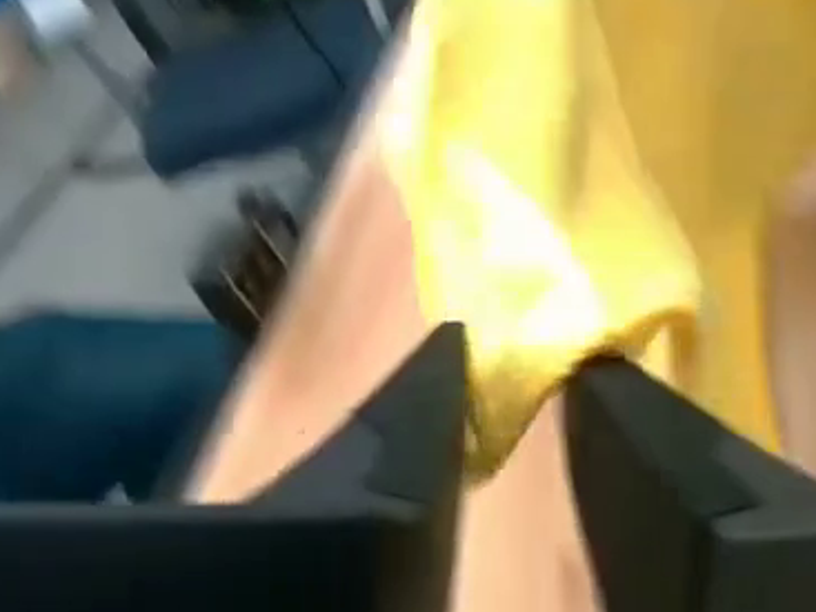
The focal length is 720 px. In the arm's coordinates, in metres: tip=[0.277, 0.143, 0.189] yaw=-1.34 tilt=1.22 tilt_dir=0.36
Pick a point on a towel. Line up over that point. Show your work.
Towel: at (514, 352)
Going straight down, the gripper lands at: (516, 353)
Gap right in the image ≈ 0.002 m
Gap up in the image ≈ -0.009 m
Image right, in the arm's axes = (cos(yaw), sin(yaw)) = (cos(-1.34), sin(-1.34)) = (0.229, -0.973)
Image up, in the arm's axes = (-sin(yaw), cos(yaw)) = (0.973, 0.229)
Move = gap right · image right + gap up · image up = 0.002 · (0.229, -0.973) + (-0.009) · (0.973, 0.229) = (-0.008, -0.004) m
Goal = tip + move = (0.277, 0.143) + (-0.008, -0.004) = (0.269, 0.139) m
Distance to move = √((-0.008)² + (-0.004)²) = 0.009 m
Lined up already (within 0.02 m)? 0.009 < 0.02, so yes
